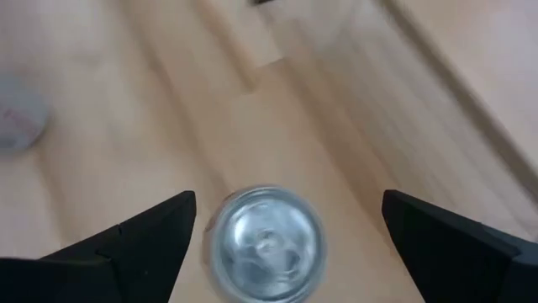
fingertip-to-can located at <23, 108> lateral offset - Left: 21 centimetres.
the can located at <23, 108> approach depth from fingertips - 13 centimetres.
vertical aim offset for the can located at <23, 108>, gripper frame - Up: 1 centimetre.
